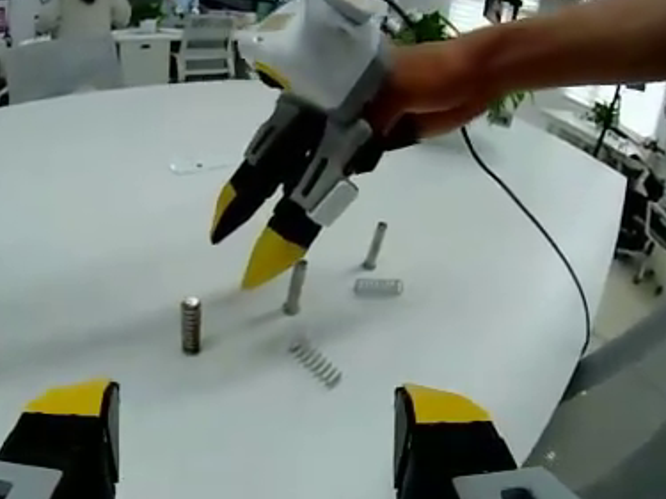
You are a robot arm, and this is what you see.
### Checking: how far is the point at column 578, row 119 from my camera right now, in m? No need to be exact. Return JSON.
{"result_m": 3.22}

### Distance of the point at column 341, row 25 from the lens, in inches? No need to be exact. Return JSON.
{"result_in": 7}

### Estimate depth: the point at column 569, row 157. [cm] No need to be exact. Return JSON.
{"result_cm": 132}

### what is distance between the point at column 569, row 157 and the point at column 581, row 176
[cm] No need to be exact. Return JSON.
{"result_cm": 27}

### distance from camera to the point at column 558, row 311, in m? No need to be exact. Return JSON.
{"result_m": 0.44}

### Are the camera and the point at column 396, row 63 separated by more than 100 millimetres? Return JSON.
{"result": true}

